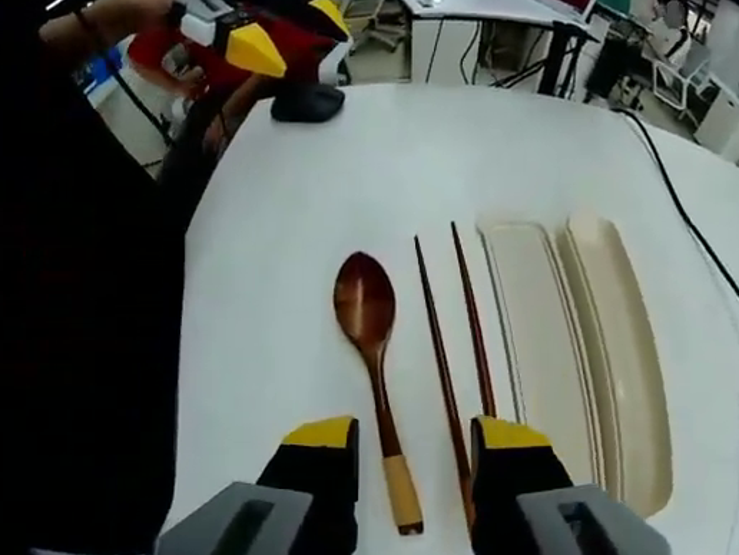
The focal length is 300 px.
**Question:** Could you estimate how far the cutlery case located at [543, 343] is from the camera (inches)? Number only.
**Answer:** 6.9

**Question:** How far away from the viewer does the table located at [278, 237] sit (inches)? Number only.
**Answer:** 9.6

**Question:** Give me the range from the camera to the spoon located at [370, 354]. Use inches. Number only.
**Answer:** 7.2

